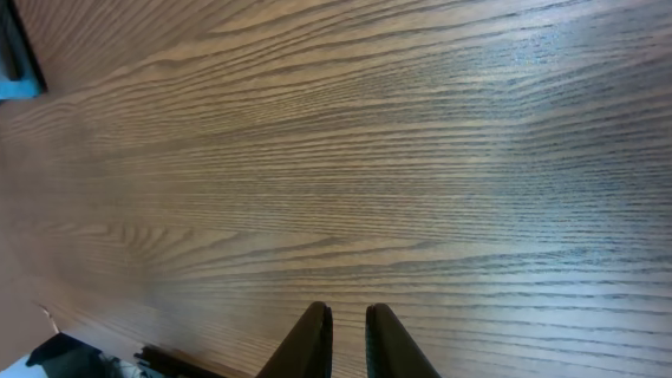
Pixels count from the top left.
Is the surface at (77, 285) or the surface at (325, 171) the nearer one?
The surface at (325, 171)
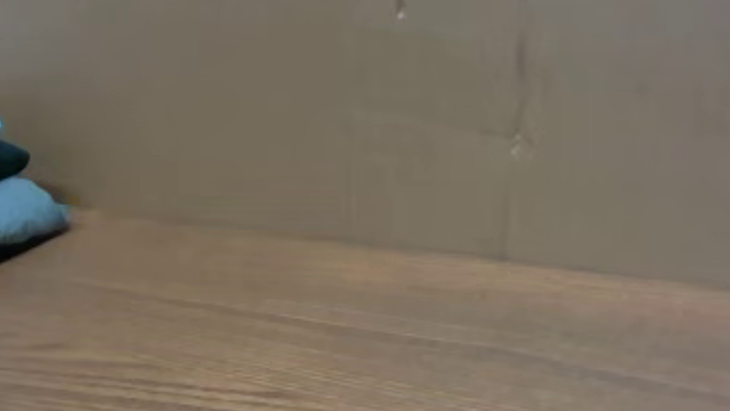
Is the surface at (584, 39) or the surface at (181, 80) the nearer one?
The surface at (584, 39)
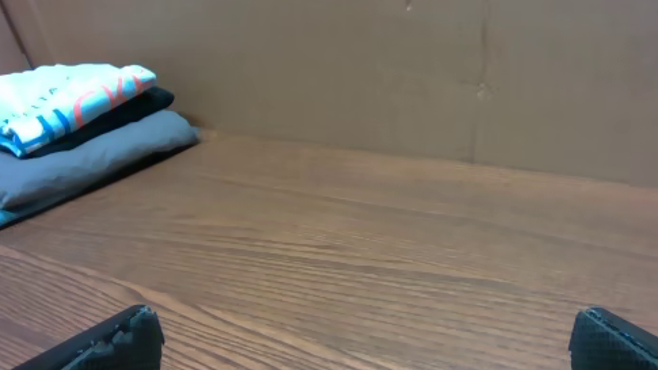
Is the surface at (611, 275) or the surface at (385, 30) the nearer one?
The surface at (611, 275)
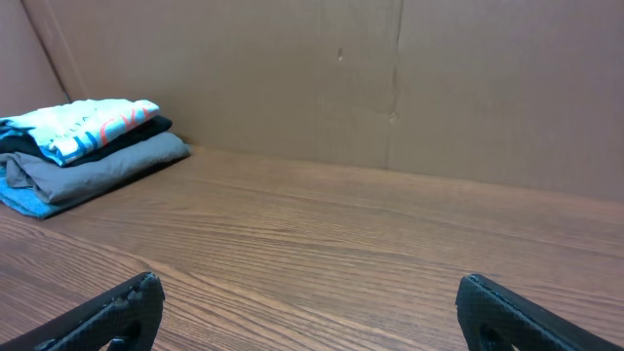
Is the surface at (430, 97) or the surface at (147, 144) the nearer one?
The surface at (430, 97)
